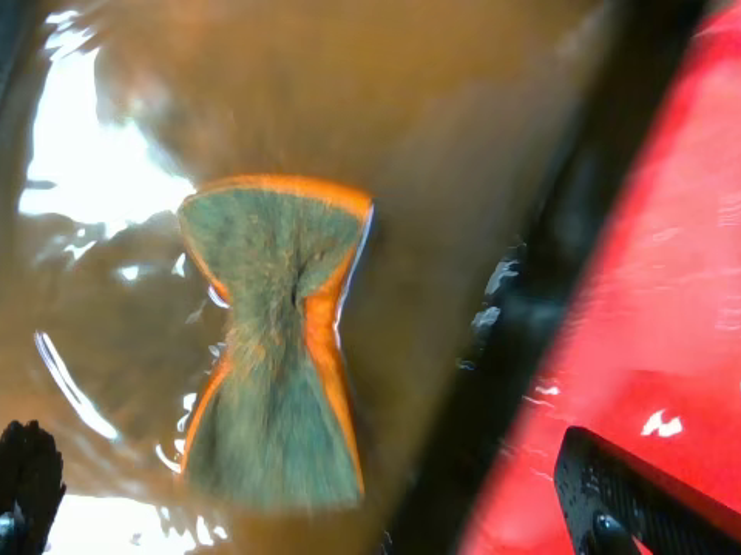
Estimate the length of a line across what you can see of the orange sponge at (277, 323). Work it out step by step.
Actual size: about 9.1 cm
Endpoints: (277, 176), (277, 511)
Apparent size = 511 - 176 = 335 px
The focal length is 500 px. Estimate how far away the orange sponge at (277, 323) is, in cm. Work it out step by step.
Distance = focal length * actual size / apparent size = 500 * 9.1 / 335 = 13.6 cm
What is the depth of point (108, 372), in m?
0.16
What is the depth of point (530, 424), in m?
0.17
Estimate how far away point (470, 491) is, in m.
0.17
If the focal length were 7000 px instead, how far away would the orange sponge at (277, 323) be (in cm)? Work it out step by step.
Distance = focal length * actual size / apparent size = 7000 * 9.1 / 335 = 190.1 cm
